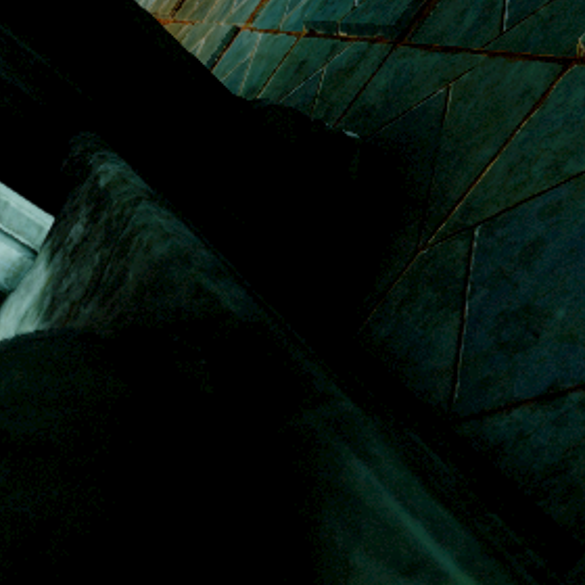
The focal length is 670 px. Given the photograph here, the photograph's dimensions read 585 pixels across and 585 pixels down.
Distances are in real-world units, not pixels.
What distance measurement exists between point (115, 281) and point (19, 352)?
391 millimetres

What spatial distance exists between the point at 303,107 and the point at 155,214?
6.74ft

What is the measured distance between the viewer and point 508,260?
1.55 meters

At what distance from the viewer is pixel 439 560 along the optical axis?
1.06 feet

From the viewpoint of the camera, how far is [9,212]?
50.3 inches

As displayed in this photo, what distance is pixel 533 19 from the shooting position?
2079mm

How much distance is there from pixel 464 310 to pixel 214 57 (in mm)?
3068

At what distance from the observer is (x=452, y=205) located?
71.6 inches

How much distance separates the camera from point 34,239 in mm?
1295

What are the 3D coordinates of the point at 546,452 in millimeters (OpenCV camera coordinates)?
(473, 300, 1189)

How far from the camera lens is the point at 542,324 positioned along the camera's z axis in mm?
1371

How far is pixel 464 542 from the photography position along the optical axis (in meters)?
0.35

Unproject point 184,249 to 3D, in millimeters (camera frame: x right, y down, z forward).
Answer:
(-124, -42, 812)

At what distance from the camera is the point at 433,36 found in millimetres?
2475

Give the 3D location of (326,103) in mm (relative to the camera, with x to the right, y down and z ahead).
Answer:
(141, -695, 2759)
